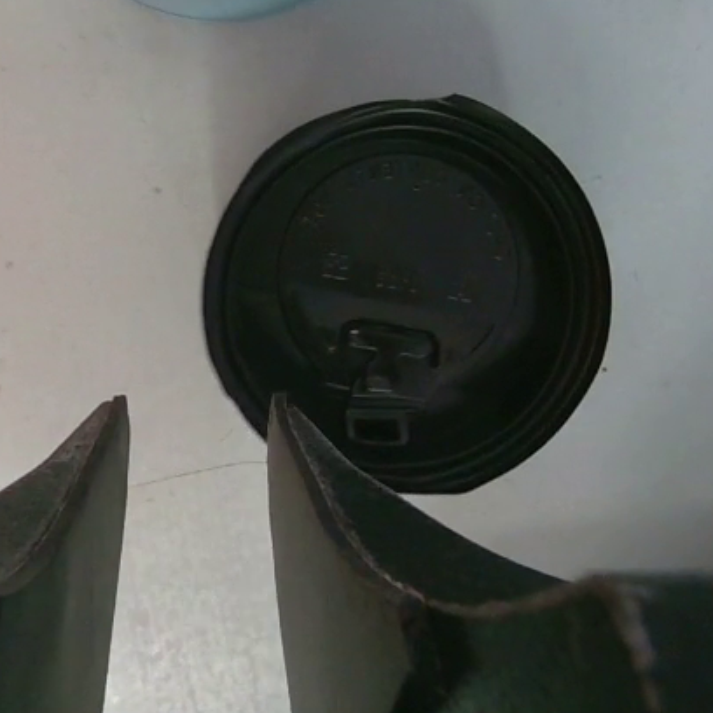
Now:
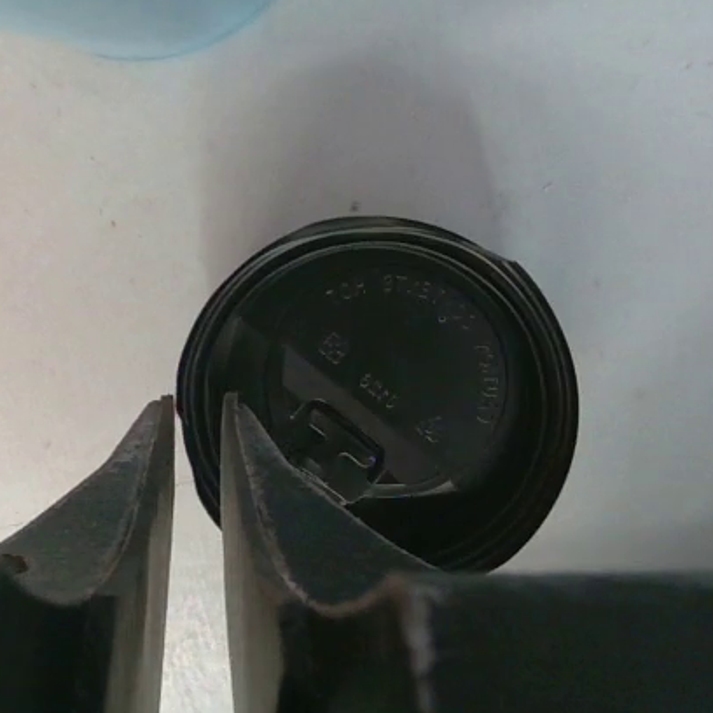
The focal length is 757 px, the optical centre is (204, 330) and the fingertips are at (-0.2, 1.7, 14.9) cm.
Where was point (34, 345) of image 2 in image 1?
[54, 317]
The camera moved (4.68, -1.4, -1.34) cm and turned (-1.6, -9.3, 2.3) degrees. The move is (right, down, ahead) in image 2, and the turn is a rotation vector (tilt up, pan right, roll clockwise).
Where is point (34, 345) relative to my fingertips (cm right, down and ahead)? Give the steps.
Match in image 1: (54, 317)
Lens distortion: small
Corrected for the turn = (54, 317) rotated by (1.6, 9.3, -2.3) degrees = (178, 300)
Disparity in x = 178 - 34 = 144 px
Pixels from centre = 178 - 204 = -26 px
Depth = (focal length * move right - pixels from centre * move ahead) / disparity = (757 * 4.68 - (-26) * (-1.34)) / 144 = (3542.76 - 34.84) / 144 = 3507.92 / 144 = 24.4 cm
Right of the camera = (x - centre x) * depth / focal length = (34 - 204) * 24.4 / 757 = -5.5 cm
Down from the camera = (y - centre y) * depth / focal length = (345 - 330) * 24.4 / 757 = 0.5 cm
From the fingertips = (right, down, depth) - fingertips = (-5.5, 0.5, 24.4) - (-0.2, 1.7, 14.9) = (-5.3, -1.2, 9.5) cm
Between the fingers? no
